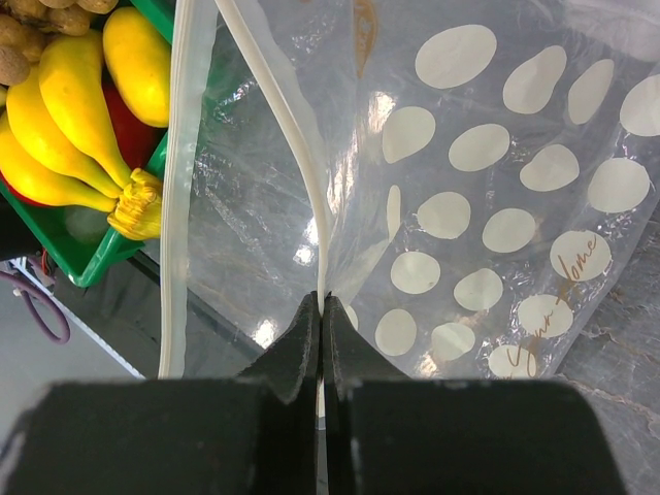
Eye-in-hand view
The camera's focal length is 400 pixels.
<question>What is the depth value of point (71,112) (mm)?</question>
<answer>about 262 mm</answer>
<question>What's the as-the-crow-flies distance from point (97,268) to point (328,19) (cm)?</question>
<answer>about 28.2 cm</answer>
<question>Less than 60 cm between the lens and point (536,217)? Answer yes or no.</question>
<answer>yes</answer>
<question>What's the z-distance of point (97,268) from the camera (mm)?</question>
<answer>about 355 mm</answer>
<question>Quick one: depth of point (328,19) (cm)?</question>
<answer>about 28.6 cm</answer>
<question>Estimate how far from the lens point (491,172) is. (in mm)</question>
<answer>about 266 mm</answer>
